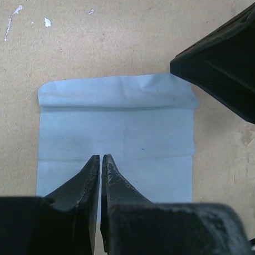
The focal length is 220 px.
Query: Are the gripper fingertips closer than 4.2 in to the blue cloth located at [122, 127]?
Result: yes
